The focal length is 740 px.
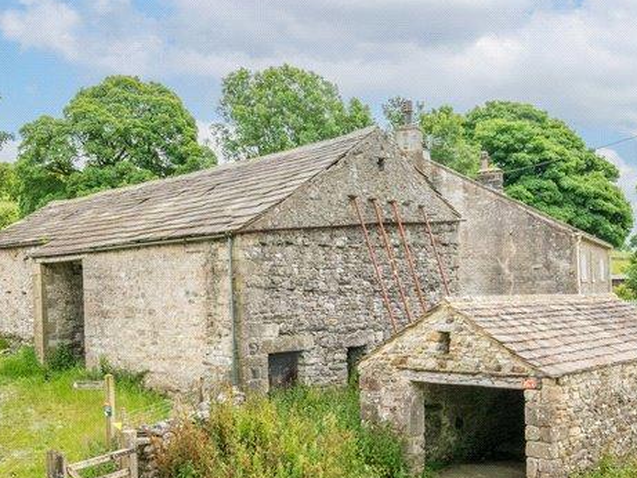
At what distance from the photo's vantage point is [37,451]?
11.4 metres

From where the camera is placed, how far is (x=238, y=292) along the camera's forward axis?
46.1ft

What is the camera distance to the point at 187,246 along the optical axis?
15.1 m

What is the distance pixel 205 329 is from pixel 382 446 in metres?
4.78

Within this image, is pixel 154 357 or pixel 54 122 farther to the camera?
pixel 54 122

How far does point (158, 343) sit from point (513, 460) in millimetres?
7573

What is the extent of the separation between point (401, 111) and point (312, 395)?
1196 cm

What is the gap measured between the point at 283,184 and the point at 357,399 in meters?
4.86

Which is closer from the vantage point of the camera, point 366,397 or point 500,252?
point 366,397

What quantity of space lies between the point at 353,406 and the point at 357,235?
464 centimetres

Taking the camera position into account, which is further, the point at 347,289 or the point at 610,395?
the point at 347,289

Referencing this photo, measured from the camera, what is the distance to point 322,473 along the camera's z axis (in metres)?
9.77

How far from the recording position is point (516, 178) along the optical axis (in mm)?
41558

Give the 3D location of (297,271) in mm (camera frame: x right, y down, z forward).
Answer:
(-437, 680, 15021)

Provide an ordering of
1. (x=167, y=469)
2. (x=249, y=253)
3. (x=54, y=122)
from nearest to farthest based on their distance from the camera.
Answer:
(x=167, y=469) → (x=249, y=253) → (x=54, y=122)

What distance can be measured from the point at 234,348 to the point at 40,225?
43.5 feet

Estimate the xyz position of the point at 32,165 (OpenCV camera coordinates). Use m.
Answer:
(-13.63, -3.48, 34.99)

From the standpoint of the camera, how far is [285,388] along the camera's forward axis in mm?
14607

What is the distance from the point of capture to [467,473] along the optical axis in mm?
12801

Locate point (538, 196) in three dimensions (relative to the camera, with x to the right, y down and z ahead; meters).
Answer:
(11.67, -2.15, 40.74)

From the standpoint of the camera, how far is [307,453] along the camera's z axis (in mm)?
9968

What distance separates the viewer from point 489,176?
30.0 meters

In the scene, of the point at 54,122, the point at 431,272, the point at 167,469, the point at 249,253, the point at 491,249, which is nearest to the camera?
the point at 167,469
